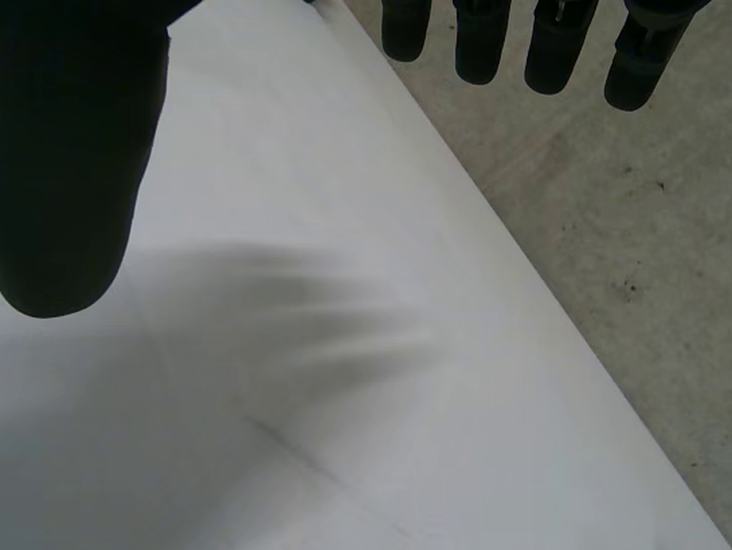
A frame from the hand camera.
sensor-to-spot at column 517, row 147 distance	66.5 cm
sensor-to-spot at column 619, row 162 distance	59.6 cm
sensor-to-spot at column 93, row 374 distance	15.8 cm
